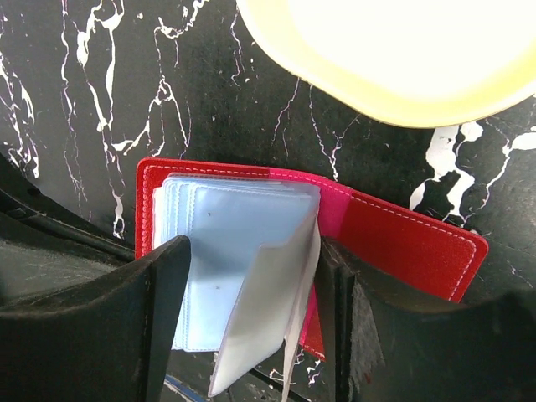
**Question:** Can the camera see the small dark-red folding wallet right now?
**Answer:** yes

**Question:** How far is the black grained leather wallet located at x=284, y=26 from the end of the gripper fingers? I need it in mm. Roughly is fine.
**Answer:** no black grained leather wallet in this image

